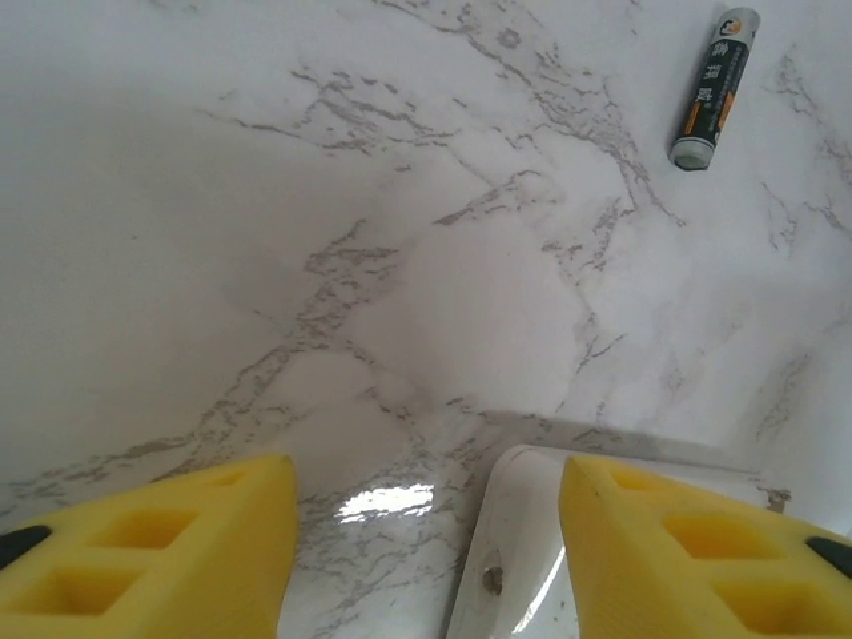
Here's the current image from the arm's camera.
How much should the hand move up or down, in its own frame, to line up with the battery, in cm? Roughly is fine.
up: 7 cm
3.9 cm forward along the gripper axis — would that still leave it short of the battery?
yes
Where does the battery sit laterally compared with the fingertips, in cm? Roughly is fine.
right: 8 cm
